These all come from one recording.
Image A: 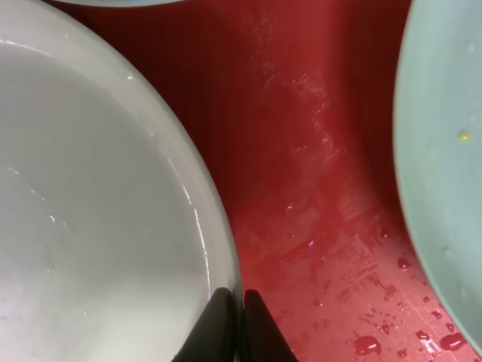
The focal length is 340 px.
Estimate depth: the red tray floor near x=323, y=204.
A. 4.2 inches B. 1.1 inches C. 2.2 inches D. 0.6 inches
A.
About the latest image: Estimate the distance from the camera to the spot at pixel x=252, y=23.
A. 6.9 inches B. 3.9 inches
B.
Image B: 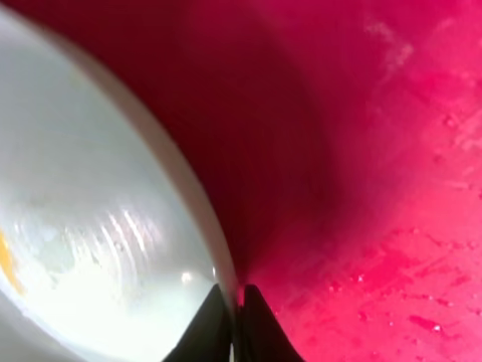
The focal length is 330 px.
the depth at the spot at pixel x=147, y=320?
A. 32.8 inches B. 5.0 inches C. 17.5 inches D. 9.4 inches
B.
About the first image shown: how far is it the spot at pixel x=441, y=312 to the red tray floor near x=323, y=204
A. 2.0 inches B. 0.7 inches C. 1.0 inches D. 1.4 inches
A.
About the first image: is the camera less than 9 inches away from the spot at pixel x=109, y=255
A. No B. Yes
B.
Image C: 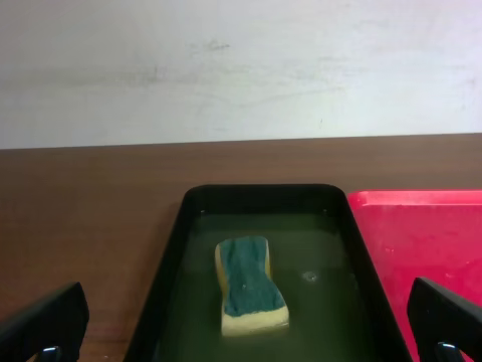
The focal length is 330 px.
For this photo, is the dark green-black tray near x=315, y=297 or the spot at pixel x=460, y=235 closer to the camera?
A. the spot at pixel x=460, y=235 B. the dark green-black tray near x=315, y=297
B.
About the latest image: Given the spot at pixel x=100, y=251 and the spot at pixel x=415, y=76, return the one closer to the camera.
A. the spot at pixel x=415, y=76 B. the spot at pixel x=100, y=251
B.
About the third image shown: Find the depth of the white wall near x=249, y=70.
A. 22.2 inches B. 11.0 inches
A.
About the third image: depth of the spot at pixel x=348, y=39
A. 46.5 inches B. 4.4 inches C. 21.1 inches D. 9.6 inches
C.
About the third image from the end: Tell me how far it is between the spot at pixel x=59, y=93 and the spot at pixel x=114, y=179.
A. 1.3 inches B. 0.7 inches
A.
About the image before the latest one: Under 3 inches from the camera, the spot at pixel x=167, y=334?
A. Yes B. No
B.
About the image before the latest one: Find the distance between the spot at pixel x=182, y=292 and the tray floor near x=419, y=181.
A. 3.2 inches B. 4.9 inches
A.
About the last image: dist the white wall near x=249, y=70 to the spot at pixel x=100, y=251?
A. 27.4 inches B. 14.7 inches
B.
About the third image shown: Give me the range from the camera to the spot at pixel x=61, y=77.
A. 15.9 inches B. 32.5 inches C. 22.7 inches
C.
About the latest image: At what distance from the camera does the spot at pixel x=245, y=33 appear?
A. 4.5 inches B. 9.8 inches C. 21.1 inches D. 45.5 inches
C.
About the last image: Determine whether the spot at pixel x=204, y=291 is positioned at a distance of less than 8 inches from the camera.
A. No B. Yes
A.
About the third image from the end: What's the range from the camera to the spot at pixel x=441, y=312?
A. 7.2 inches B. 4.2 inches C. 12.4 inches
B.
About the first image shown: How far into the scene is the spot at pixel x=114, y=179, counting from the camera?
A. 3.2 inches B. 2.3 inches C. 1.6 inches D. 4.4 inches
D.
